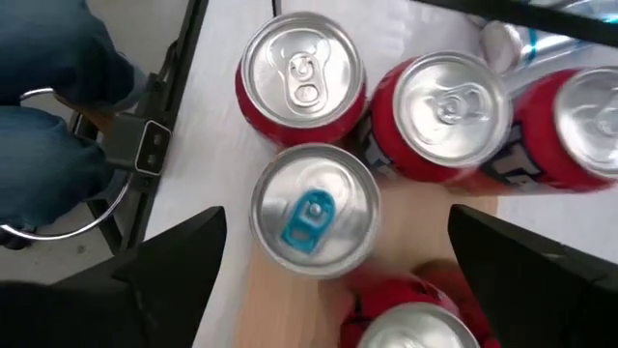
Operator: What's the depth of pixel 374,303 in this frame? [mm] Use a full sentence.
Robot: The distance between the lens and pixel 374,303 is 145 mm.
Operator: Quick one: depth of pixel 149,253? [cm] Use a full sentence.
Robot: Pixel 149,253 appears at a camera distance of 7.1 cm.
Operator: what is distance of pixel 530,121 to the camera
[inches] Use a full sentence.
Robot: The estimated depth of pixel 530,121 from the camera is 6.1 in.
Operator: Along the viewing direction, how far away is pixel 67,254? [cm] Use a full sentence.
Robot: Pixel 67,254 sits 112.4 cm from the camera.
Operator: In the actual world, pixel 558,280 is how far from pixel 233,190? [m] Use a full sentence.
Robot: The distance separating pixel 558,280 and pixel 233,190 is roughly 0.263 m.
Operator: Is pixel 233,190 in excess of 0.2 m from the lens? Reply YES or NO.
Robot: YES
